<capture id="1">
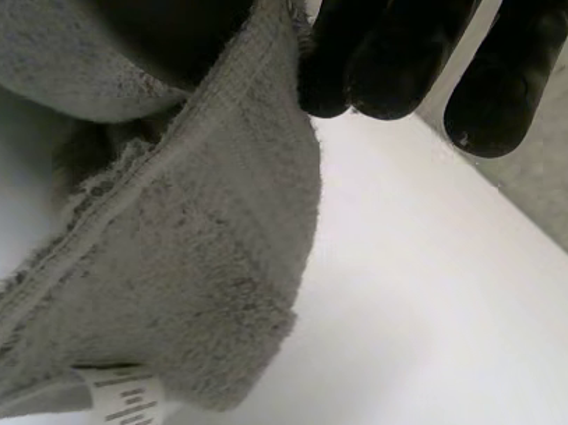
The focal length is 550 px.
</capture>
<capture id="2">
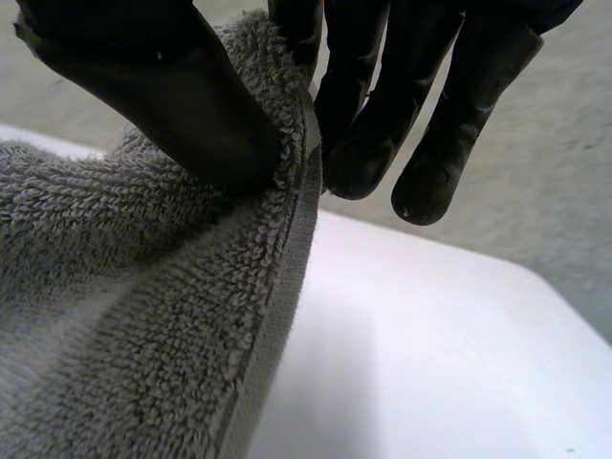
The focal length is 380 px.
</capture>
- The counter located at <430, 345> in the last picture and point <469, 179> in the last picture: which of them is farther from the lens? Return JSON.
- {"answer": "point <469, 179> in the last picture"}
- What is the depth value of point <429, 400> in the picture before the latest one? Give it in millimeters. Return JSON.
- {"answer_mm": 350}
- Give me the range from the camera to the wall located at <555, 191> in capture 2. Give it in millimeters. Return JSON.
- {"answer_mm": 597}
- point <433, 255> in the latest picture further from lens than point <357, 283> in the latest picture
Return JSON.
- {"answer": true}
